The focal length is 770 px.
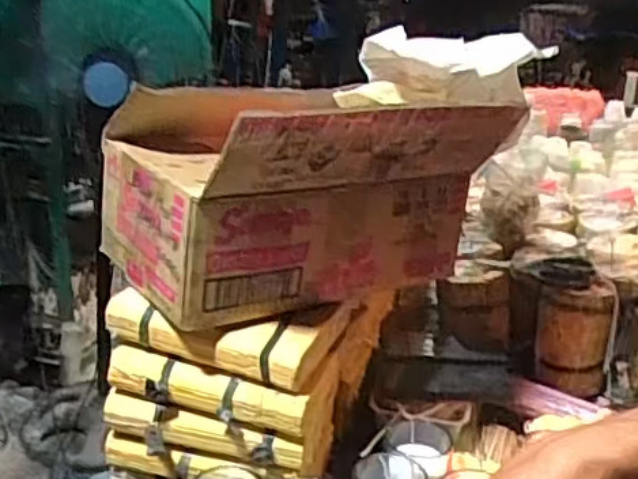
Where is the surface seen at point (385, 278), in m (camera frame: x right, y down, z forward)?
(0.071, 0.041, 0.825)

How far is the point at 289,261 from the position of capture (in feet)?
2.426

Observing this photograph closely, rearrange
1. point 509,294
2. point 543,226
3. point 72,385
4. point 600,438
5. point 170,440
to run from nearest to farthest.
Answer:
1. point 600,438
2. point 170,440
3. point 509,294
4. point 543,226
5. point 72,385

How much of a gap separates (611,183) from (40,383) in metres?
1.701

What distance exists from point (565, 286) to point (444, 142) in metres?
0.339

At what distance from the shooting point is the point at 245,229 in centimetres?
69.5

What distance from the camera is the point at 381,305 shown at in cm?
93.9

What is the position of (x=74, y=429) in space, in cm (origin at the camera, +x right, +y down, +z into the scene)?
(-67.1, 52.0, 208.8)

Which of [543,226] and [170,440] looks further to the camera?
[543,226]

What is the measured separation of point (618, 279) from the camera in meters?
1.029

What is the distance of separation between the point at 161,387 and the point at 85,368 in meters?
1.731

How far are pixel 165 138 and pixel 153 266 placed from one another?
0.578 feet

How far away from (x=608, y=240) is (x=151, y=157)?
29.06 inches

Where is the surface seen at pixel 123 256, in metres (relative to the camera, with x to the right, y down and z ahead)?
(-0.203, 0.018, 0.791)

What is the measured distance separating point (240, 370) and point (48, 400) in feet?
5.323

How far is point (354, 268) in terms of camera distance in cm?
78.9

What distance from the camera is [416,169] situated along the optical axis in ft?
2.546

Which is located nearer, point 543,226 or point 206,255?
point 206,255

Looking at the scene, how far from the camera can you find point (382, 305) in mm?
942

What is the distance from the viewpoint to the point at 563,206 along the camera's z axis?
129.4cm

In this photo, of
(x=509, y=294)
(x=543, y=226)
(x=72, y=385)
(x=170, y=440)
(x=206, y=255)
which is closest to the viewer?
(x=206, y=255)

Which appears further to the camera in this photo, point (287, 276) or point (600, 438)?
point (287, 276)

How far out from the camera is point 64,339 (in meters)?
2.315
